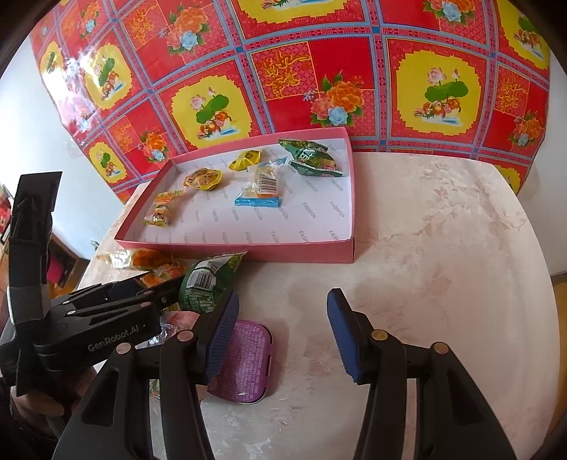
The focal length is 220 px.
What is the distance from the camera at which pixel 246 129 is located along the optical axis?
263 millimetres

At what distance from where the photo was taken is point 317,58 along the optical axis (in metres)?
0.172

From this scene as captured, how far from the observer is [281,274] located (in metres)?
0.173

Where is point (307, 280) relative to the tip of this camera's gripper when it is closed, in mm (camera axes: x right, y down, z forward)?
(17, -4, 35)

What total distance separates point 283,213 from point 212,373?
165mm

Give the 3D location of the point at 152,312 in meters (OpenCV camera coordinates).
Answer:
(-0.076, 0.044, 0.103)

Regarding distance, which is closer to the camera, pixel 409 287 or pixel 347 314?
pixel 347 314

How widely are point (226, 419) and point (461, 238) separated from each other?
23.5 cm

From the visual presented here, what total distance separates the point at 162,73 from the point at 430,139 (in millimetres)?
360

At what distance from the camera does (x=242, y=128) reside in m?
0.262

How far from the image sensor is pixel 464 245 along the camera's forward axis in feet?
0.453

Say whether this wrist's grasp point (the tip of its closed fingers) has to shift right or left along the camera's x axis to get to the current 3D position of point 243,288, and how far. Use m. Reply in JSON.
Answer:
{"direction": "left", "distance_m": 0.034}

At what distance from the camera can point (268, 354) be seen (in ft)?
0.411

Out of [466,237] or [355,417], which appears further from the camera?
[466,237]

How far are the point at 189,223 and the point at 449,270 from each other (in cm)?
26.8

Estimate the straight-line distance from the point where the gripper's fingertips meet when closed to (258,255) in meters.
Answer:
0.051

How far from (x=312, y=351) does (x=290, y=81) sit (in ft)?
0.863

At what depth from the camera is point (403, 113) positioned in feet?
0.649

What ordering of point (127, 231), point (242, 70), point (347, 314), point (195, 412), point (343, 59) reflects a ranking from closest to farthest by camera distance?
point (195, 412) < point (347, 314) < point (343, 59) < point (242, 70) < point (127, 231)

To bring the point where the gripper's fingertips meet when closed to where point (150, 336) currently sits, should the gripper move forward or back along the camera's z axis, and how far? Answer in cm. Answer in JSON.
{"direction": "back", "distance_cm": 3.0}

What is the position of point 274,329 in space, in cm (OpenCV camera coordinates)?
(-0.7, 6.6, 14.6)

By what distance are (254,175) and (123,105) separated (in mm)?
267

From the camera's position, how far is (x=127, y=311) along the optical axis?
9.3 cm

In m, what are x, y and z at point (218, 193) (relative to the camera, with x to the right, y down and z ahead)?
(-0.082, -0.054, 0.260)

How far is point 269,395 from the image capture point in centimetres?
11.7

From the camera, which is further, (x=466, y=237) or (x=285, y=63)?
(x=285, y=63)

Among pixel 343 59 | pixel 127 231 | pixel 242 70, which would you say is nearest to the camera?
pixel 343 59
